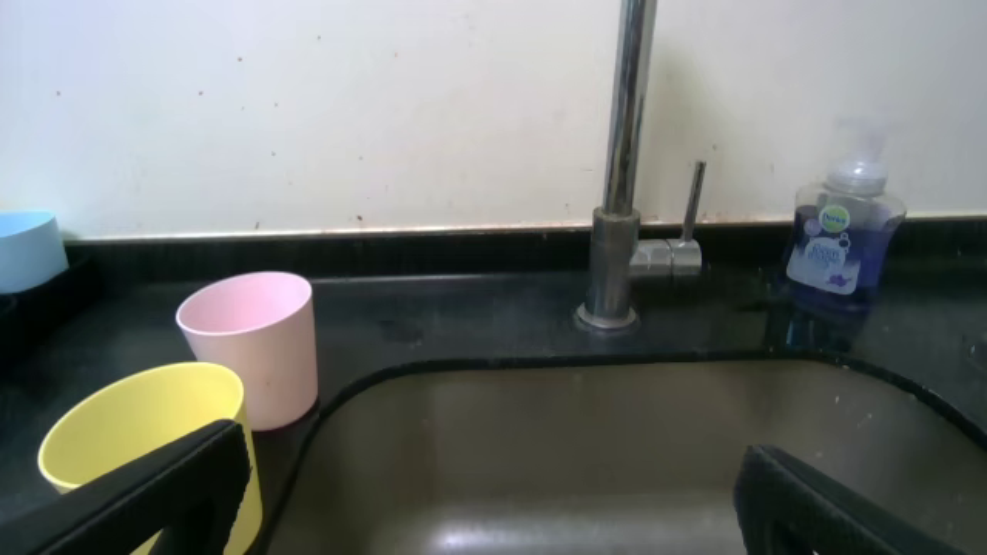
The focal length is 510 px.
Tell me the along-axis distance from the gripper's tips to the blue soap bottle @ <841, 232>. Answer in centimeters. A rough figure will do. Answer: Roughly 31 cm.
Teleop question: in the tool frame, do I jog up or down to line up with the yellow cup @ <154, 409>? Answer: Down.
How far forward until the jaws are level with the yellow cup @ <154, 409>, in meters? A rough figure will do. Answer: Roughly 0.12 m.
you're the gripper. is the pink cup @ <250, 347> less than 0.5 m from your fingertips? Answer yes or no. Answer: Yes.
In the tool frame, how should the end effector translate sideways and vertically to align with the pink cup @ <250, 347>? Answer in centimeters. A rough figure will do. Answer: Left by 14 cm, then down by 9 cm.
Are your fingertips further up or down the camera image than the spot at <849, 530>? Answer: Up.
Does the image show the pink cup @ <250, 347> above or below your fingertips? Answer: Above.
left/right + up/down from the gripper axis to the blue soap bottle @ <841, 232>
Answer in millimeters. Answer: Right by 278 mm, then down by 80 mm.
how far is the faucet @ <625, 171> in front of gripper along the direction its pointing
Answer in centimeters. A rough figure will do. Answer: Roughly 29 cm.
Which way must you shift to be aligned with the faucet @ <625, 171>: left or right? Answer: Right.
